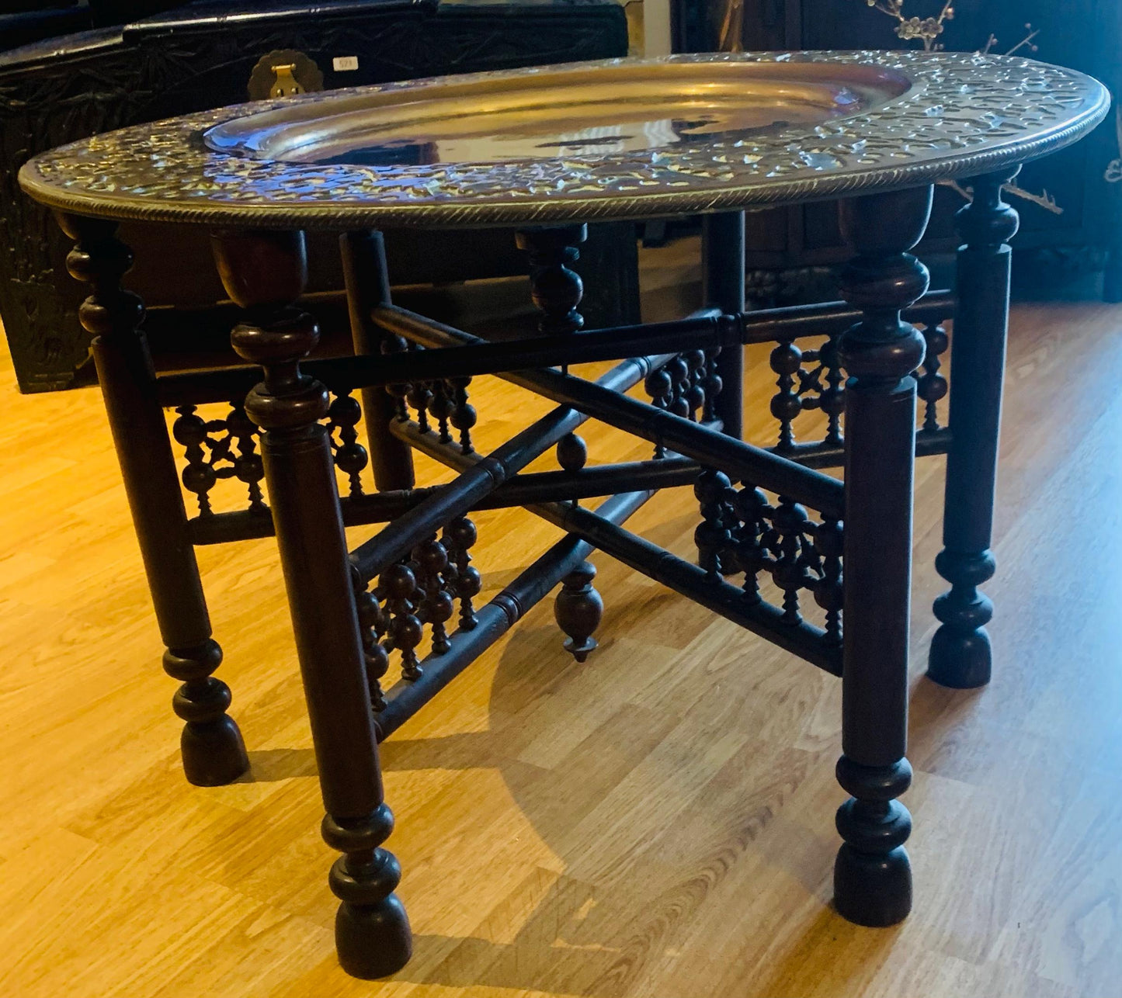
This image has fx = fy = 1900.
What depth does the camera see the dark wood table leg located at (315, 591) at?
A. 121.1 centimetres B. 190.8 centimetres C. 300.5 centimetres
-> A.
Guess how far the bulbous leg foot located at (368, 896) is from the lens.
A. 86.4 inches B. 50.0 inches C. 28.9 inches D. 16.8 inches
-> B.
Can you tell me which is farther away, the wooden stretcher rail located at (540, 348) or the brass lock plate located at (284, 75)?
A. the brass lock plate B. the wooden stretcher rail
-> A.
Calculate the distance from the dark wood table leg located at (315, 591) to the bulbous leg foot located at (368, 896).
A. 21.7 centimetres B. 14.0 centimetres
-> A.
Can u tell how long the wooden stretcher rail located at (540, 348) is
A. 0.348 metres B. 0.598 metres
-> B.
